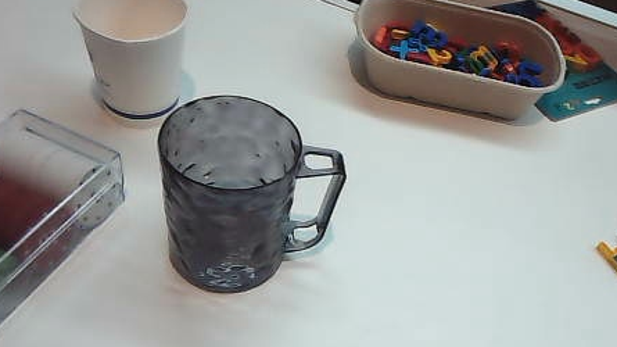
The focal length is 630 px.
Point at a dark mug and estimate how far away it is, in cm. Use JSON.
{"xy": [232, 151], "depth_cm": 40.0}
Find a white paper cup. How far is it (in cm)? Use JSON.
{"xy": [129, 20], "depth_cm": 45.9}
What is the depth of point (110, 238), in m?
0.40
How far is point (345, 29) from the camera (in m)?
0.61
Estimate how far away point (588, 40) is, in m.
0.70
